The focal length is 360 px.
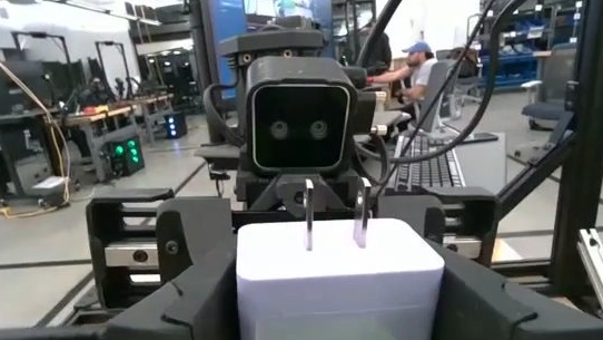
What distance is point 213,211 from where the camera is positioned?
13.9cm

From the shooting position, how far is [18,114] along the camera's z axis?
364.5 centimetres

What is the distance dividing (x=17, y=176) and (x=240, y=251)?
478.4cm

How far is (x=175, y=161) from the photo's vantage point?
4927 millimetres

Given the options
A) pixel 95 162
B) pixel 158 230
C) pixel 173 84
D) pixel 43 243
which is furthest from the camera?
pixel 173 84

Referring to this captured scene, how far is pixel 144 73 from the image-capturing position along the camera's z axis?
17.699 feet

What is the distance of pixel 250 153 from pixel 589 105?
17.68 inches

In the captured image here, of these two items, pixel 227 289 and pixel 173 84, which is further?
pixel 173 84

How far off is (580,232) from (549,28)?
5.949 m

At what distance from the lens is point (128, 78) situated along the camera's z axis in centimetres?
515.7

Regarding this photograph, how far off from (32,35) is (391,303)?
18.491 feet

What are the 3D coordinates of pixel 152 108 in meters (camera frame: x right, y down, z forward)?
(-2.335, -0.957, 5.602)

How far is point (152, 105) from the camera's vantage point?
5.597 meters

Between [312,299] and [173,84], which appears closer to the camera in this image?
[312,299]

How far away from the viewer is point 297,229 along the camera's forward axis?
0.304ft

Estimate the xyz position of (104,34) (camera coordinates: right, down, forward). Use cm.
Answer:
(-285.5, -195.7, 514.6)

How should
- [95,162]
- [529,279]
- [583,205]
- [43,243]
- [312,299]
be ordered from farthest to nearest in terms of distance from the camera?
[95,162], [43,243], [529,279], [583,205], [312,299]

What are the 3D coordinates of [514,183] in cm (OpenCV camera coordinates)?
(27.3, 1.8, 46.8)

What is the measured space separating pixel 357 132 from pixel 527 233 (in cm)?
267.5

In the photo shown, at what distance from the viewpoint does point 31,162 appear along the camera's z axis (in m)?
3.988

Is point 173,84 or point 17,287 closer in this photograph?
point 17,287

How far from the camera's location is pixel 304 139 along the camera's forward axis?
0.169 meters

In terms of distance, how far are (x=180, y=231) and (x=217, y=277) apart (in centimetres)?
7.0
